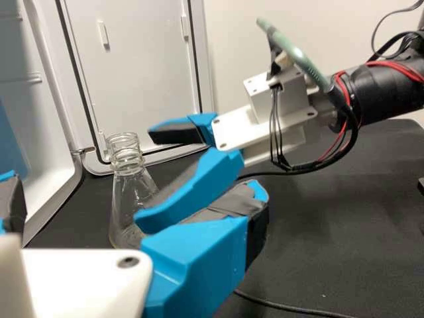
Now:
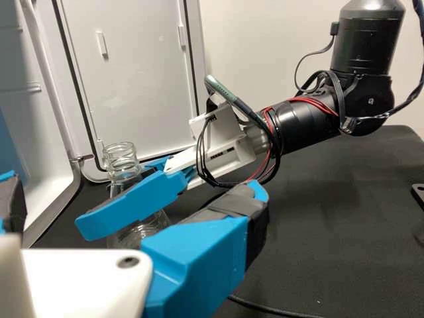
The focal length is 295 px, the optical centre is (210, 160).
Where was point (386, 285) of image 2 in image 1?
[393, 280]
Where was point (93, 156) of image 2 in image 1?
[94, 149]
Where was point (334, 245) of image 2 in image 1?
[340, 239]
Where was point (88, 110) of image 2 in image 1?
[89, 102]
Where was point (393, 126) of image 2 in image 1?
[400, 121]
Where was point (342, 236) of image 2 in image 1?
[348, 230]
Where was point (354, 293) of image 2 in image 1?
[360, 287]
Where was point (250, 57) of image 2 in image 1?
[253, 49]
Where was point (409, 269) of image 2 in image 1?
[417, 263]
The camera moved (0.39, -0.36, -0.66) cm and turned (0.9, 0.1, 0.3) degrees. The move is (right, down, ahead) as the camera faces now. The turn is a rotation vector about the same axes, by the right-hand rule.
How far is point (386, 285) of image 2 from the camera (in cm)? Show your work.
Match in image 1: (393, 280)
Lens distortion: small
With the camera's turn undone = (393, 280) rotated by (-0.9, -0.1, -0.3) degrees = (394, 284)
Disparity in x = 394 − 386 = 8 px, too small to triangulate
Depth by eye ≈ 28.0 cm
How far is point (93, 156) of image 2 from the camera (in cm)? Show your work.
Match in image 1: (94, 149)
Lens distortion: small
With the camera's turn undone = (94, 149) rotated by (-0.9, -0.1, -0.3) degrees = (93, 154)
Disparity in y = 154 − 156 = -2 px, too small to triangulate
Depth by eye ≈ 51.8 cm
